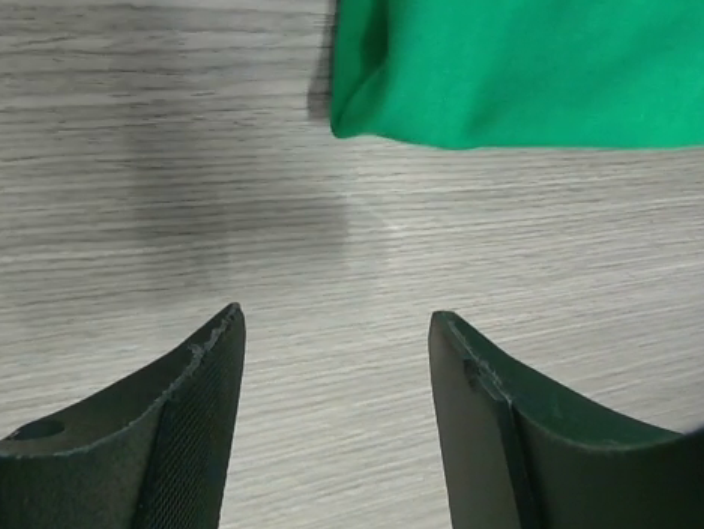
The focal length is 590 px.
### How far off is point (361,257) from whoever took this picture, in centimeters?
17.4 centimeters

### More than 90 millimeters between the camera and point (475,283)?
yes

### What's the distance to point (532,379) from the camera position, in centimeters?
9.8 centimeters

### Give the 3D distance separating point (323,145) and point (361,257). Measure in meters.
0.037 meters

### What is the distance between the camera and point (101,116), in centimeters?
13.0 centimeters

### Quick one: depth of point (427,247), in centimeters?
18.2 centimeters

